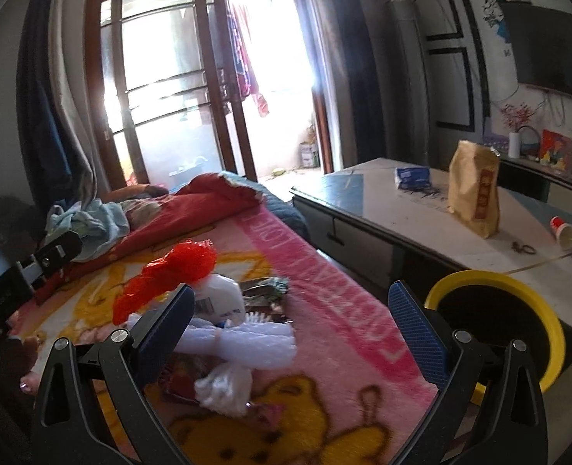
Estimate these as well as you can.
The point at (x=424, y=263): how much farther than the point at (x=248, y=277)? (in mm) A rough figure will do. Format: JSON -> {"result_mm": 200}
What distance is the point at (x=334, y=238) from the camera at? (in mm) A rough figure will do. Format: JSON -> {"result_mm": 954}
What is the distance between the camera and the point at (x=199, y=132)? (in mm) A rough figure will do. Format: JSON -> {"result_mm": 1509}
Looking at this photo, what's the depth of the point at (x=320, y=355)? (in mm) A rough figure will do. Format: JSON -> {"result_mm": 226}
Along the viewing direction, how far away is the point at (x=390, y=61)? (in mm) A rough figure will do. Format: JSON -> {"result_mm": 1578}
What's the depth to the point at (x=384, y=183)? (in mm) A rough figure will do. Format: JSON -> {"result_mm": 988}
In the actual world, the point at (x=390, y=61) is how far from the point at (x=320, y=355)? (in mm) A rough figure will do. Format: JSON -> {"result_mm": 2313}
